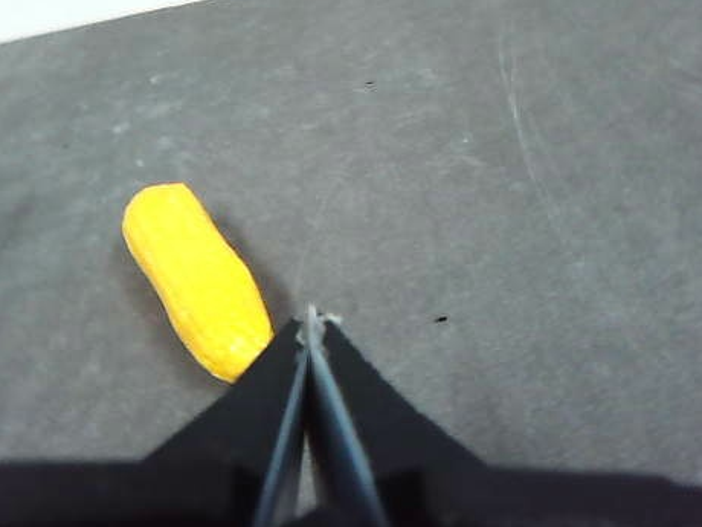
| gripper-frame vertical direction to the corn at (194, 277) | down |
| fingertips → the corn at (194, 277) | 162mm |
